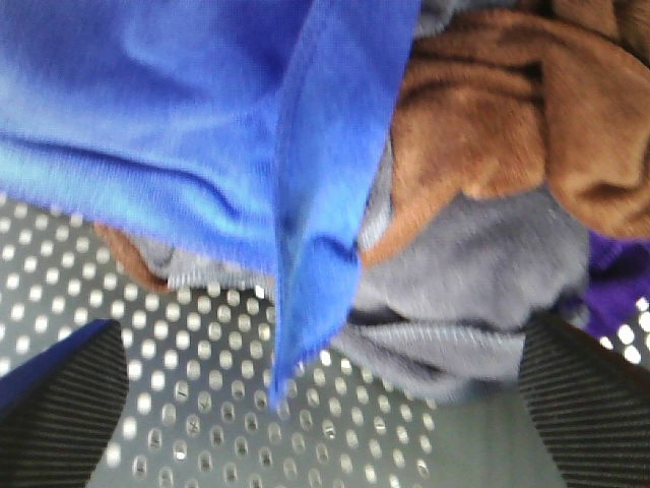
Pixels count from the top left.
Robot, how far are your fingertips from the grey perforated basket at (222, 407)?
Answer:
104 millimetres
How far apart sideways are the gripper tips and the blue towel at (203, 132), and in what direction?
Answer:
Left by 41 millimetres
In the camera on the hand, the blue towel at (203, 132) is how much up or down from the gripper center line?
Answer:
Up by 39 millimetres
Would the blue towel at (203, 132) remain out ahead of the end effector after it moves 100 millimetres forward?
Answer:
No
